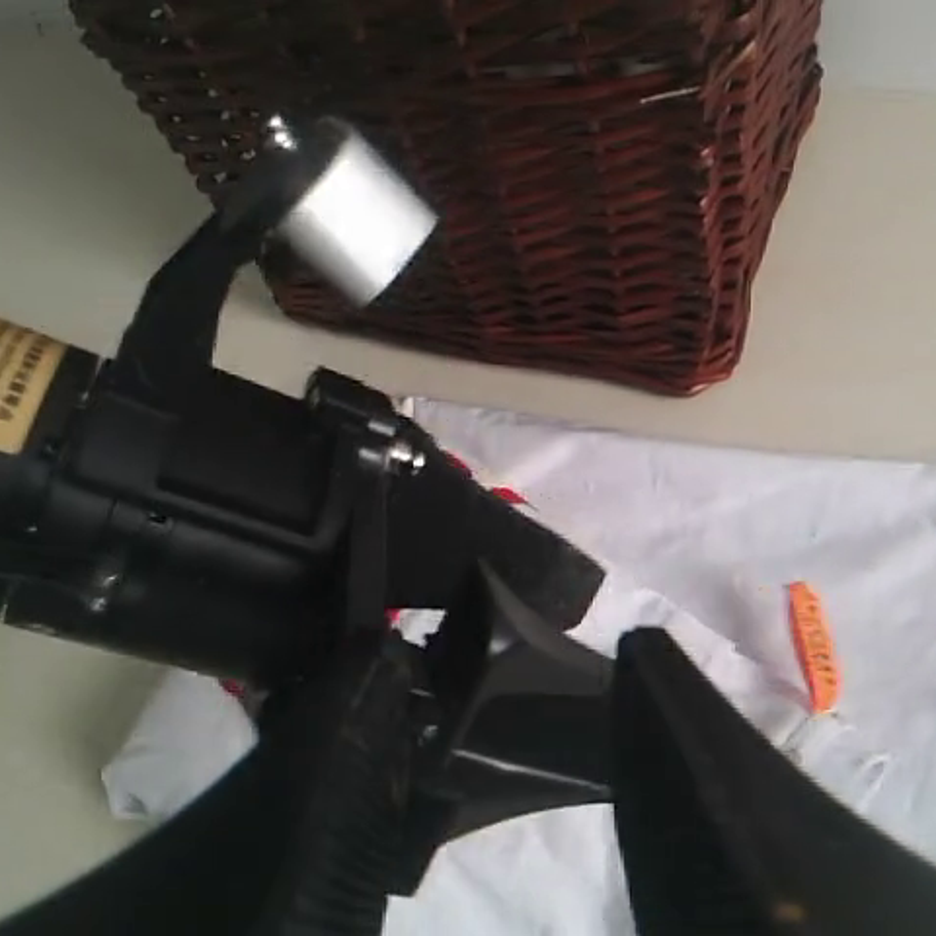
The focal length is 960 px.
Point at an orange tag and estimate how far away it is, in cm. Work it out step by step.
Position in the image: (810, 628)
Edge pixels: (798, 581), (830, 710)
Apparent size = √((830 - 798)² + (710 - 581)²) = 133 px
Real size ≈ 5.6 cm
Distance from the camera = focal length · real size / apparent size = 960 · 5.6 / 133 = 40.4 cm
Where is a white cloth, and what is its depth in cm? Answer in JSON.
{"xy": [919, 556], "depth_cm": 43.0}
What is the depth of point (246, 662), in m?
0.212
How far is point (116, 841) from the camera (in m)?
0.449
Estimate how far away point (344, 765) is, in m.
0.084
